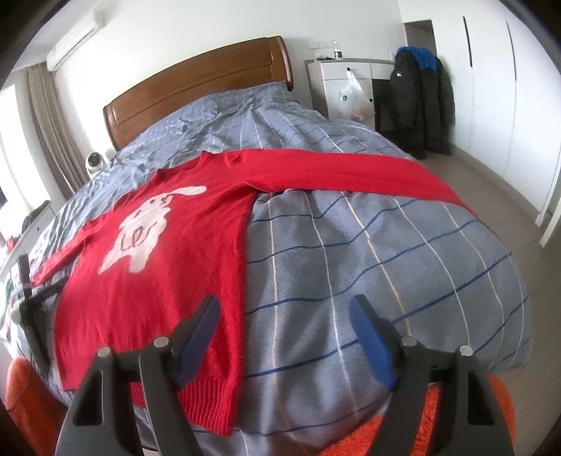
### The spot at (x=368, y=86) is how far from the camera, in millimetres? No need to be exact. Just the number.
1238

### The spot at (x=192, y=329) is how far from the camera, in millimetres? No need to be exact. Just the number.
79

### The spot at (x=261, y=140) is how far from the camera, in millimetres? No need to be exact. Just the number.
449

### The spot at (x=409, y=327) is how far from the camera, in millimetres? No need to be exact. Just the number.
113

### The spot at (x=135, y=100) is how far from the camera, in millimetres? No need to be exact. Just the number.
1278

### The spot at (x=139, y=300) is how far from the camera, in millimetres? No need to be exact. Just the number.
183

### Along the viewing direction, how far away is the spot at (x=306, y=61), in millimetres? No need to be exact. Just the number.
1418

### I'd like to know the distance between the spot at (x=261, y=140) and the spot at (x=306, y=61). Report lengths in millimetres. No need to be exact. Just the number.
1685

